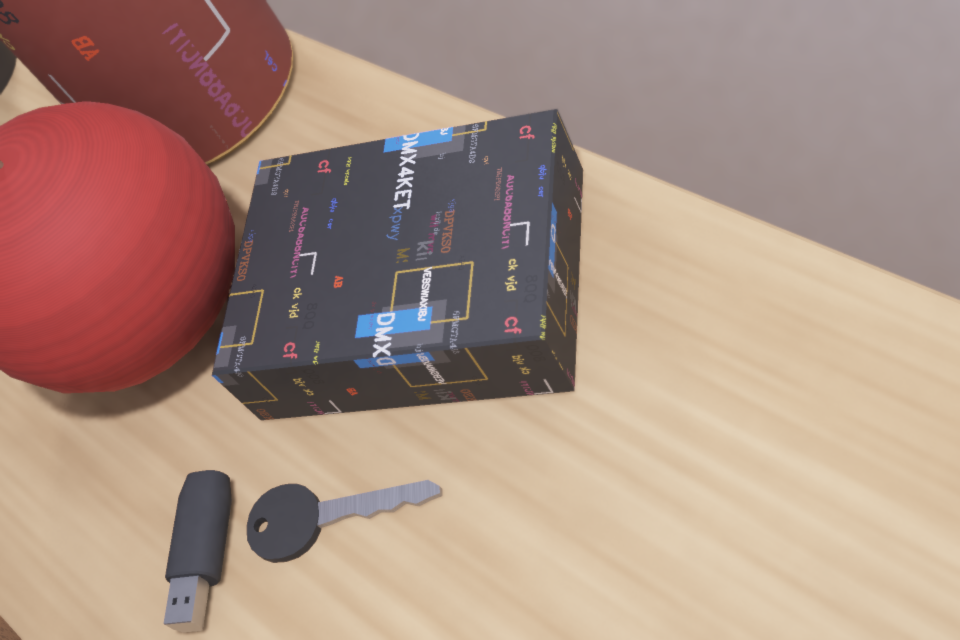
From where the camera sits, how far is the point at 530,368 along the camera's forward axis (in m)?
0.283

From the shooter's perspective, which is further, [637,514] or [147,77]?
[147,77]

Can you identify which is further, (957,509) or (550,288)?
(550,288)

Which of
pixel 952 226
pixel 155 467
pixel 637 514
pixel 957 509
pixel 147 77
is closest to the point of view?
pixel 957 509

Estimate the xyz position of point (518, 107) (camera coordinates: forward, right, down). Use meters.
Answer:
(0.710, 0.024, -0.130)

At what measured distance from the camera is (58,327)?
291mm

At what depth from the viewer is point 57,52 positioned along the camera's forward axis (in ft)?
1.100

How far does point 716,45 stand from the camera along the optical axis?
523mm

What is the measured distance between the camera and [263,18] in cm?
37.4

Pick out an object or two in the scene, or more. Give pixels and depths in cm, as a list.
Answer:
- key [310,515]: 29.6 cm
- plug [197,547]: 29.3 cm

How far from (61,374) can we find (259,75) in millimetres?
122

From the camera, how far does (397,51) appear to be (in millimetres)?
758

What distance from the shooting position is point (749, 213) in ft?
2.072

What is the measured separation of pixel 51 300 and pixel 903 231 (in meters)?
0.405

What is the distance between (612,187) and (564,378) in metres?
0.065

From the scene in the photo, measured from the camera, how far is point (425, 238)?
298mm

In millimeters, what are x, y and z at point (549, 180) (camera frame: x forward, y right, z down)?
(294, 18, -35)

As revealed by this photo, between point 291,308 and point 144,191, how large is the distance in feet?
0.156
